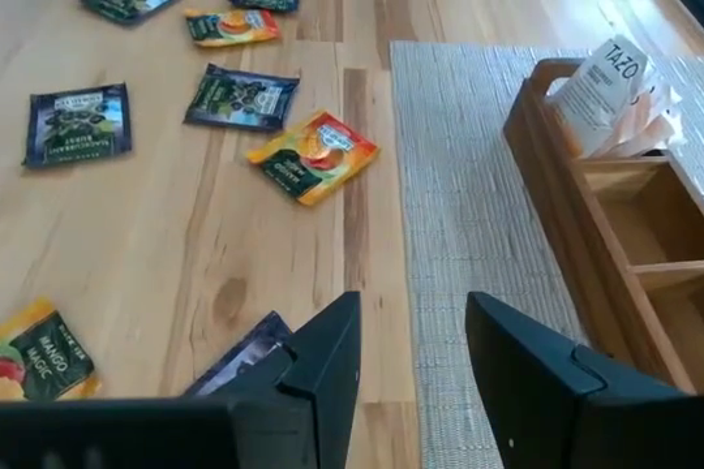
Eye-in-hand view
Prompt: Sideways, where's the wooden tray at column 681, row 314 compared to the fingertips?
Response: Close to 17.0 centimeters right.

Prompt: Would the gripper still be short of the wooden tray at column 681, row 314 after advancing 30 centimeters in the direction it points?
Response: no

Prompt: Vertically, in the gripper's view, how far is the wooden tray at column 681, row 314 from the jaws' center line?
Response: A correction of 7.9 centimeters down.

